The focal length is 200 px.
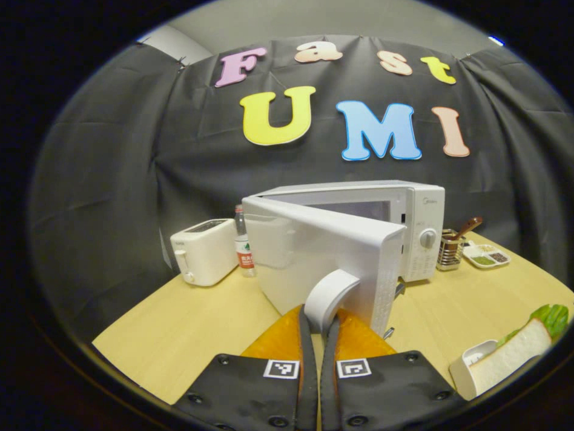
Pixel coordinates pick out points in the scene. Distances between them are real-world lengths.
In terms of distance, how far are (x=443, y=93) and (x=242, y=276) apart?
1344 millimetres

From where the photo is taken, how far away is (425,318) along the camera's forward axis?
258mm

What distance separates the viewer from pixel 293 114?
0.730 meters

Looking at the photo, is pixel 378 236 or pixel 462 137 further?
pixel 462 137

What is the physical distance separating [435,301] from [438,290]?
0.052 metres

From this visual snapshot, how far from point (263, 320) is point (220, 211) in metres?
0.594

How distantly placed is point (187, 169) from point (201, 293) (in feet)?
2.104

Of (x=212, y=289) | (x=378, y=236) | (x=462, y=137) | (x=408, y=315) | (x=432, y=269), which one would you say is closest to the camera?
(x=378, y=236)

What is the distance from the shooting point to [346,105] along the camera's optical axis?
0.683m

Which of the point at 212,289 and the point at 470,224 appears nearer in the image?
the point at 470,224

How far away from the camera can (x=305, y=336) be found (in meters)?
0.091

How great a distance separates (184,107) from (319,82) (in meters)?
0.726

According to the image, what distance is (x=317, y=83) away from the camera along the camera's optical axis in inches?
27.46

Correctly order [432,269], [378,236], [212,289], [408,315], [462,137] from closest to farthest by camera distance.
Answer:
[378,236]
[408,315]
[432,269]
[212,289]
[462,137]

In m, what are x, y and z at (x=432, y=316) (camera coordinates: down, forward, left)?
(0.235, 0.257, -0.285)

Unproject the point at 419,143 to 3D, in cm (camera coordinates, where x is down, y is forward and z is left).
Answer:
(-37.2, 64.9, -56.9)

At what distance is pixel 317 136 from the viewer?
0.728 metres

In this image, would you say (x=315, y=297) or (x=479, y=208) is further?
(x=479, y=208)

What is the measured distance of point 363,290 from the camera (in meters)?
0.115

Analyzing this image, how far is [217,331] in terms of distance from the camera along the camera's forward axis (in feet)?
1.066

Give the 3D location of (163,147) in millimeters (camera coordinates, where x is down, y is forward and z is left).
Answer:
(-409, 824, 677)

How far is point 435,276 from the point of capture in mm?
388

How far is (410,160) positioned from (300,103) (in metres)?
0.559
